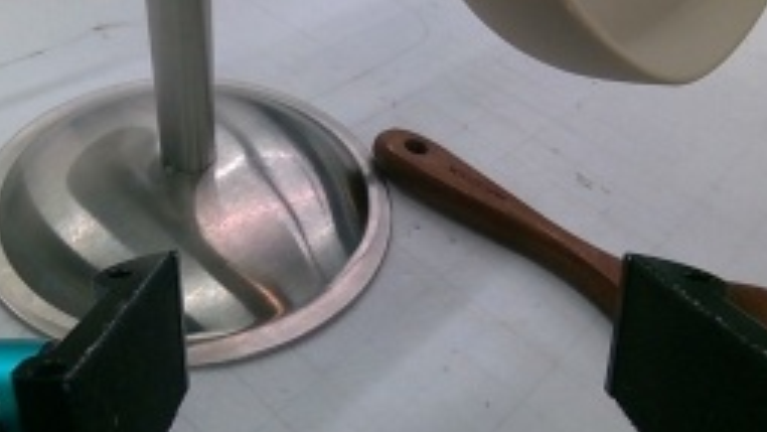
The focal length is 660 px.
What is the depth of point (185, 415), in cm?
18.6
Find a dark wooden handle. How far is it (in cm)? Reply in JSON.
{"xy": [418, 164], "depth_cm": 25.0}
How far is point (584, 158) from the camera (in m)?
0.289
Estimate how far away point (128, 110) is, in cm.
26.9
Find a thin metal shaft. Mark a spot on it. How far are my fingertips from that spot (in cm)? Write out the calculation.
Where the fingertips would meet: pixel (391, 305), depth ≈ 11.4 cm
Thin metal shaft: pixel (176, 113), depth ≈ 20.8 cm
Forward = object depth - fingertip depth = 20.8 - 11.4 = 9.4 cm
Right of the fingertips ≈ -6.0 cm
Down from the fingertips ≈ -5.5 cm
Straight-line distance = sqrt(forward^2 + right^2 + down^2) = sqrt(9.4^2 + (-6.0)^2 + (-5.5)^2) = 12.4 cm
